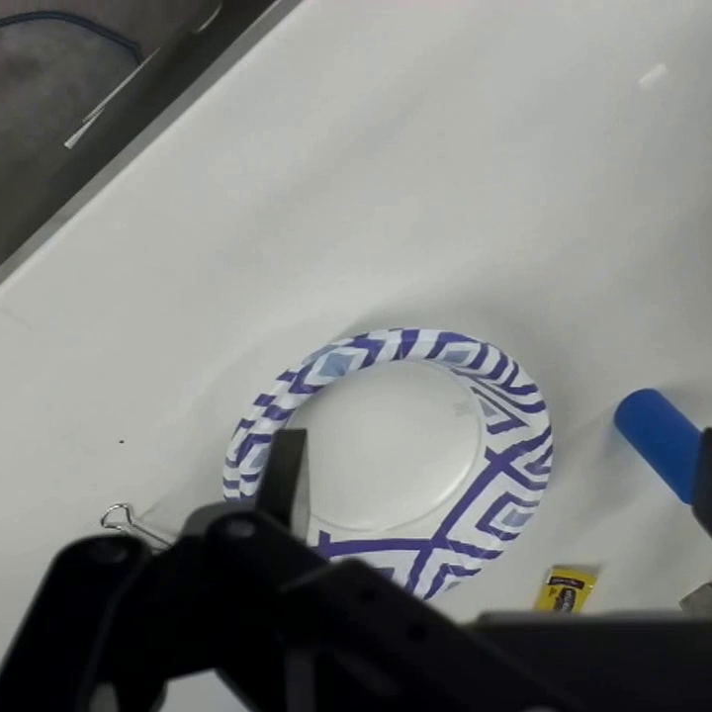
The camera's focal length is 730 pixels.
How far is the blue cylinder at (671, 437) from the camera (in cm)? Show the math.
Real size ≈ 2.9 cm
Edge pixels: (646, 461), (690, 421)
Size in the image = √((690 − 646)² + (461 − 421)²) = 59 px
Depth = focal length × real size ÷ size in the image = 730 × 2.9 ÷ 59 = 35.9 cm
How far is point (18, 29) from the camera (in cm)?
101.1
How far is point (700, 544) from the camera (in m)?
0.459
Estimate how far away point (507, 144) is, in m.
0.301
